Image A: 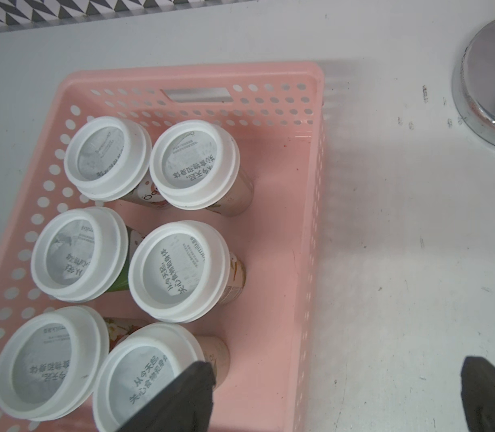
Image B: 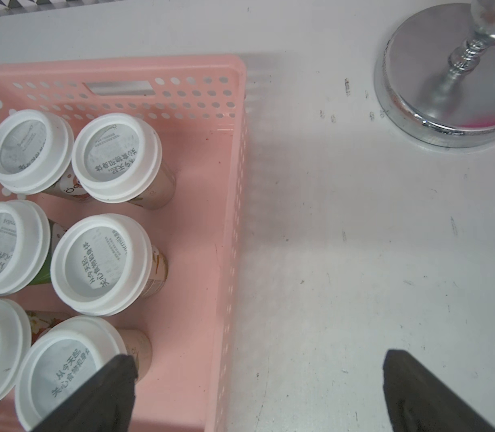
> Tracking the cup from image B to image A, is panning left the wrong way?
yes
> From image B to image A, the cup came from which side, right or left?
left
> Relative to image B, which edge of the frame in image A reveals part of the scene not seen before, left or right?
left
